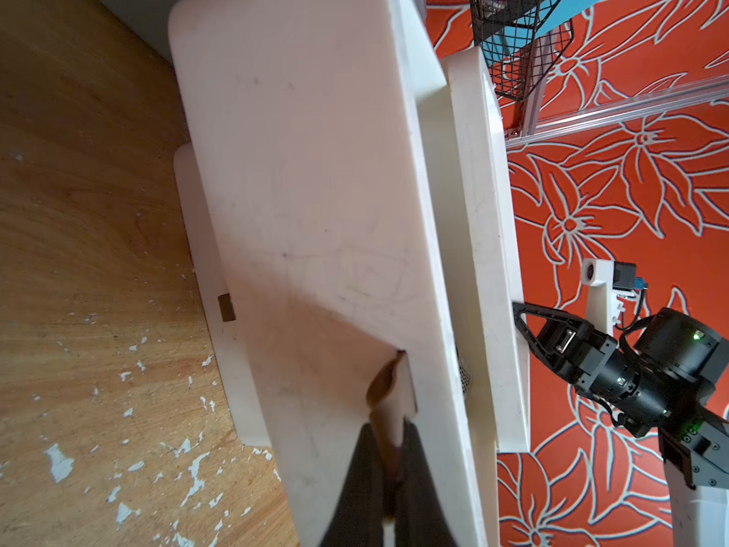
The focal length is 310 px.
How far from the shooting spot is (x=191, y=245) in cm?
27.1

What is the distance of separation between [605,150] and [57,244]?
943 mm

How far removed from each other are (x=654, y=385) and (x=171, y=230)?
510mm

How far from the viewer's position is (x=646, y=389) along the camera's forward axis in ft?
1.06

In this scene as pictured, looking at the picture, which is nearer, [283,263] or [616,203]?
[283,263]

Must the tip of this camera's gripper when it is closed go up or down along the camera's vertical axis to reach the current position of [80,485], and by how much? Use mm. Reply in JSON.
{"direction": "down", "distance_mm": 66}

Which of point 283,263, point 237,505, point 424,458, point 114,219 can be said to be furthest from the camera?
point 237,505

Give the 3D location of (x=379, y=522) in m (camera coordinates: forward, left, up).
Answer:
(0.063, -0.003, -0.047)

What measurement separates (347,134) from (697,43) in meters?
0.84

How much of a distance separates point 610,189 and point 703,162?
17.7cm

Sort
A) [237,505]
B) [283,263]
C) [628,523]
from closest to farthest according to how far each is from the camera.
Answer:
[283,263]
[237,505]
[628,523]

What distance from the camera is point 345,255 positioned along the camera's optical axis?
9.3cm

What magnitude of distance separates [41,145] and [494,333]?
11.76 inches

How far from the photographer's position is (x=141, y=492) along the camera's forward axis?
219 millimetres

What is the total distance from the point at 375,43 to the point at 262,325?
8.8 cm

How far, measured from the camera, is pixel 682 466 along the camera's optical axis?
1.040 ft

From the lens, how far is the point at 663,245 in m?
0.62

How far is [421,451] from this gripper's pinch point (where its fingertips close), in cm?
2.0

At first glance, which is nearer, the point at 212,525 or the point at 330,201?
the point at 330,201

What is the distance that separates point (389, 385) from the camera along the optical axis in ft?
0.30

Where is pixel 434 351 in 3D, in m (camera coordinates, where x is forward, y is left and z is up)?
(0.091, -0.021, -0.022)

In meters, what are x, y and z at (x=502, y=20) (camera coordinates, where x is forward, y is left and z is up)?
(0.314, -0.149, 0.256)

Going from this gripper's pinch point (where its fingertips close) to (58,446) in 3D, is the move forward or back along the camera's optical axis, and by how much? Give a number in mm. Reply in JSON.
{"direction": "forward", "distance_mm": 87}

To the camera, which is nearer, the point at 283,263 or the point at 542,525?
the point at 283,263

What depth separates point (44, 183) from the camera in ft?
0.62

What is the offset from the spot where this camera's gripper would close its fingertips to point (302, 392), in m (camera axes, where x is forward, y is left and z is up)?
(0.015, 0.028, 0.009)

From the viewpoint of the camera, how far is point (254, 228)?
4.03 inches
